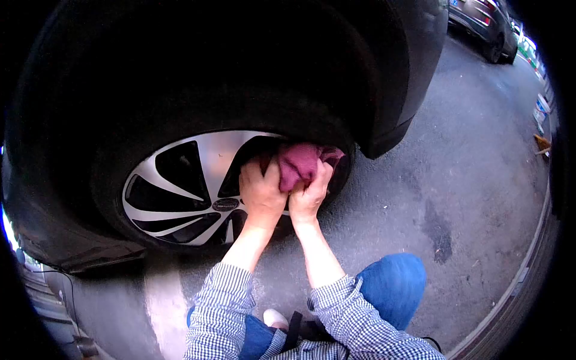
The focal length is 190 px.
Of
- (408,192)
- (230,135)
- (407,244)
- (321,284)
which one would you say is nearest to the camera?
(230,135)

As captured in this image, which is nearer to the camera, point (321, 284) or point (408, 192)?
point (321, 284)

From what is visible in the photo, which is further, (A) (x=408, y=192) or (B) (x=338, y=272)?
(A) (x=408, y=192)

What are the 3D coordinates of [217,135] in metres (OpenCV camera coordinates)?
(-0.092, -0.054, 0.247)

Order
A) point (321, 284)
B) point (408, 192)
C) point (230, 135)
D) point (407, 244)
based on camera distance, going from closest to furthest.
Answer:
point (230, 135) < point (321, 284) < point (407, 244) < point (408, 192)

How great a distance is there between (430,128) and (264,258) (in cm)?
108.7

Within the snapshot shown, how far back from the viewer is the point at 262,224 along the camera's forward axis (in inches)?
12.23

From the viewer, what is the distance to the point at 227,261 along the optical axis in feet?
0.938

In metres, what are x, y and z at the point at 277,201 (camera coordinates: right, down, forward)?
(-0.008, 0.047, 0.306)

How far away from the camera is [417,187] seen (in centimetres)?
65.8

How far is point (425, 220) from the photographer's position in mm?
580

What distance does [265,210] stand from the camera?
1.001 feet

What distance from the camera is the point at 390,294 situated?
0.223 m

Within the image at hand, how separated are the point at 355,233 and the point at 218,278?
1.811ft

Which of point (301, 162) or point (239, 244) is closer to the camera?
point (301, 162)

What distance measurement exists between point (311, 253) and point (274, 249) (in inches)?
16.33

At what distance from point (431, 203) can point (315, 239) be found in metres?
0.644

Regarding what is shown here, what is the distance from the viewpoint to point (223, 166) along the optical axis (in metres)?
0.298

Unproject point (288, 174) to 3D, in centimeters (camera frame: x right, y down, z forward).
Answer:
(1.0, 0.1, 28.5)

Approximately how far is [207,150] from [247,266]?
203mm

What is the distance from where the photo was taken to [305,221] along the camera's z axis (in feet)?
1.068

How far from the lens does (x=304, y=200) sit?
1.033 ft

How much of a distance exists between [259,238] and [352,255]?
471 millimetres
